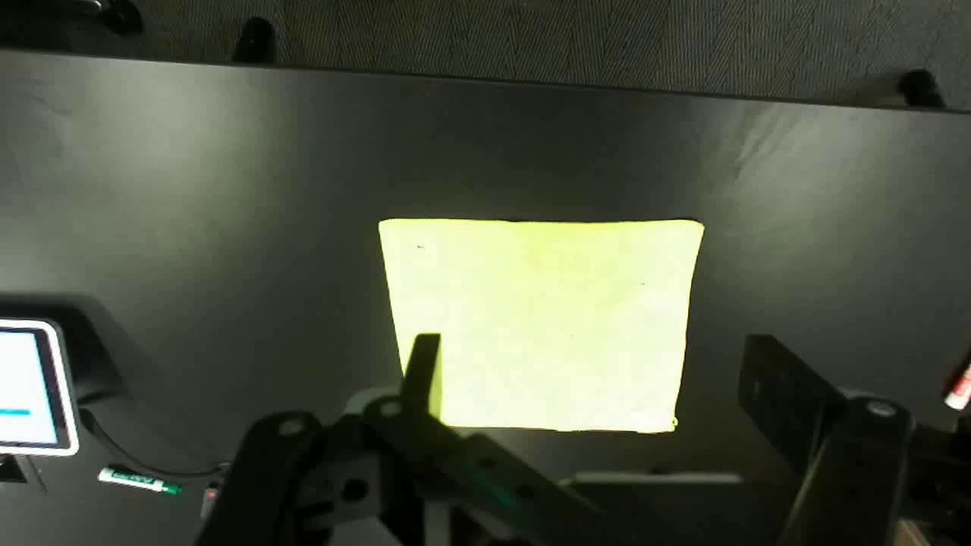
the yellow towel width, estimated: 14.2 inches.
